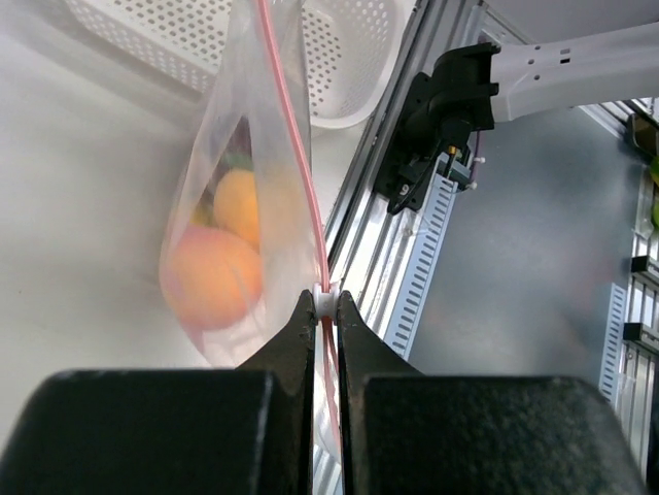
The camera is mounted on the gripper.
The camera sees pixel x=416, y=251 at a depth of 515 millimetres.
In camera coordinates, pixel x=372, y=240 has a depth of 492 millimetres.
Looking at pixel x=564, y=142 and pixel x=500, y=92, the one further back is pixel x=564, y=142.
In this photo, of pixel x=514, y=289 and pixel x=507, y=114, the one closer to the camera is pixel x=507, y=114.
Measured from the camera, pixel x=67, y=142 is 379 millimetres away.
